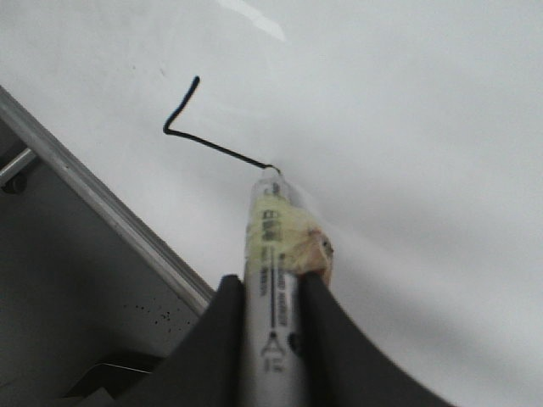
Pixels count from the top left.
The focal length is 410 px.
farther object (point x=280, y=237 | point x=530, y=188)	Point x=530, y=188.
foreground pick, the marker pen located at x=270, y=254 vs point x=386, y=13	The marker pen located at x=270, y=254.
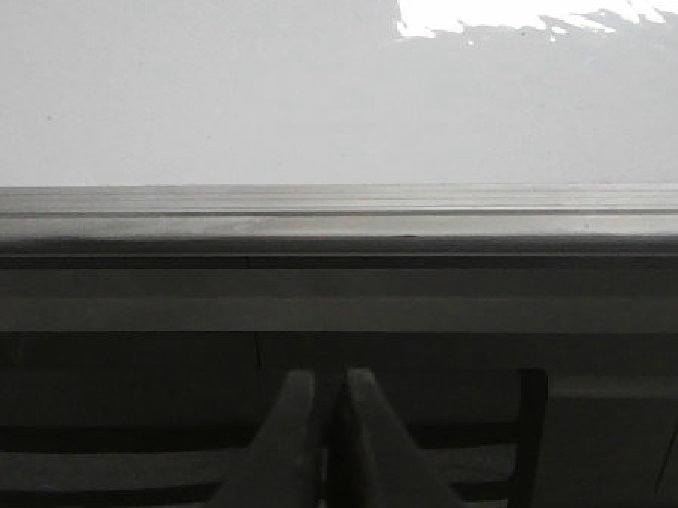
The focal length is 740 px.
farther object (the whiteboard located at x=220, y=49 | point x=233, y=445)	Point x=233, y=445.
